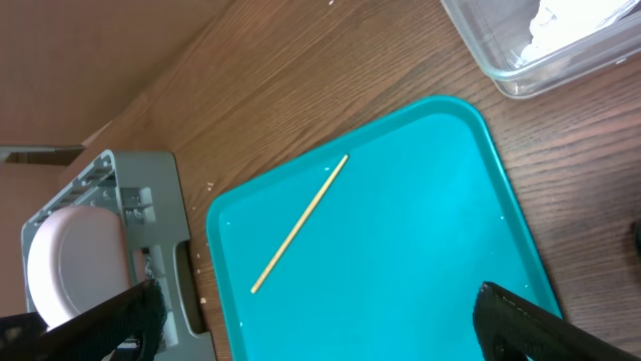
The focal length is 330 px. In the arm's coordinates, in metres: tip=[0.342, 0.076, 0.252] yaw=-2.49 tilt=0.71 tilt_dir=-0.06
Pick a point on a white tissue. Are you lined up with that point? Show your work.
White tissue: at (568, 19)
Where the gripper would land, going straight down: (465, 219)
Gap right in the picture ~ 0.077 m
Gap up in the picture ~ 0.159 m
Picture right, in the arm's axes = (cos(yaw), sin(yaw)) = (cos(-2.49), sin(-2.49)) = (-0.795, -0.606)
Picture up, in the arm's axes = (-sin(yaw), cos(yaw)) = (0.606, -0.795)
Move = gap right * picture right + gap up * picture up = 0.077 * (-0.795, -0.606) + 0.159 * (0.606, -0.795) = (0.035, -0.173) m
Goal = tip + move = (0.342, 0.076) + (0.035, -0.173) = (0.377, -0.097) m
Distance to move = sqrt(0.035**2 + (-0.173)**2) = 0.177 m
Lined up (within 0.02 m)? 0.177 >= 0.02, so no
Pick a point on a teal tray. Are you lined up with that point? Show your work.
Teal tray: at (415, 234)
Where the gripper would land, going straight down: (465, 219)
Gap right in the picture ~ -0.049 m
Gap up in the picture ~ -0.018 m
Picture right, in the arm's axes = (cos(yaw), sin(yaw)) = (cos(-2.49), sin(-2.49)) = (-0.795, -0.606)
Picture up, in the arm's axes = (-sin(yaw), cos(yaw)) = (0.606, -0.795)
Move = gap right * picture right + gap up * picture up = -0.049 * (-0.795, -0.606) + (-0.018) * (0.606, -0.795) = (0.028, 0.044) m
Goal = tip + move = (0.342, 0.076) + (0.028, 0.044) = (0.370, 0.120) m
Distance to move = sqrt(0.028**2 + 0.044**2) = 0.052 m
Lined up (within 0.02 m)? 0.052 >= 0.02, so no
